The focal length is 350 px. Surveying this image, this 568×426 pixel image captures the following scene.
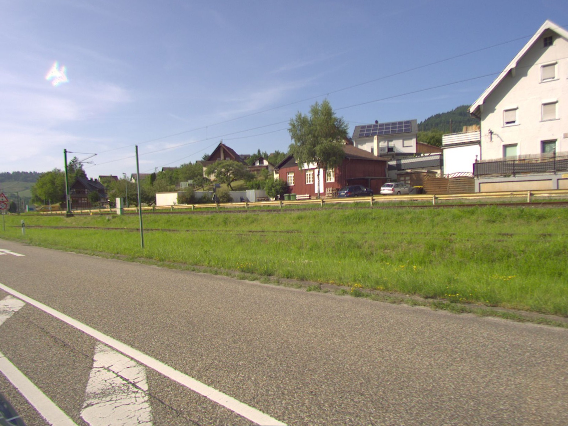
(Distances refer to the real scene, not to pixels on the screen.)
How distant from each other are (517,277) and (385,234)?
5521 millimetres

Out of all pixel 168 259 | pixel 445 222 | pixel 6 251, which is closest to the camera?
pixel 168 259

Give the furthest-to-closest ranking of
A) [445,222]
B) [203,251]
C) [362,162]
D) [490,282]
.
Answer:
[362,162] → [445,222] → [203,251] → [490,282]

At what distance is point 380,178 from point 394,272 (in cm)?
3643

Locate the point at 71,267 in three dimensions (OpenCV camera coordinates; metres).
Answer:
(-6.51, 1.61, 10.54)

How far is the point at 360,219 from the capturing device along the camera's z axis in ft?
51.9

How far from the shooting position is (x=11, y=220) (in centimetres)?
5068

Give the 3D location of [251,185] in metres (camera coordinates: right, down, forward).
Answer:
(-6.18, -5.01, 67.26)

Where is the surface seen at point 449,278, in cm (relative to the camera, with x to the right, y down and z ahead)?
(280, 107, 616)

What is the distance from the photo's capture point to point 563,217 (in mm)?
11919

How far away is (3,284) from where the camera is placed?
7.97 metres

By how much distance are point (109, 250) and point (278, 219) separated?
9362 millimetres

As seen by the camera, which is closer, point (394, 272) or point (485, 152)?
point (394, 272)

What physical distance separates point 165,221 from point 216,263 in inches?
713

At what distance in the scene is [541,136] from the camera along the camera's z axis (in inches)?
1056

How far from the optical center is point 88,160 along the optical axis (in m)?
41.8

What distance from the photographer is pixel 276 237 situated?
40.2 ft

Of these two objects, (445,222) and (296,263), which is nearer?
(296,263)

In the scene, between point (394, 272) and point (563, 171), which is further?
point (563, 171)

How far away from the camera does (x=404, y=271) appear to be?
7166 millimetres

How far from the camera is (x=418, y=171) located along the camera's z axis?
1862 inches

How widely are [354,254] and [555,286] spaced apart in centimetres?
434

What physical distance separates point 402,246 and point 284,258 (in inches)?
120
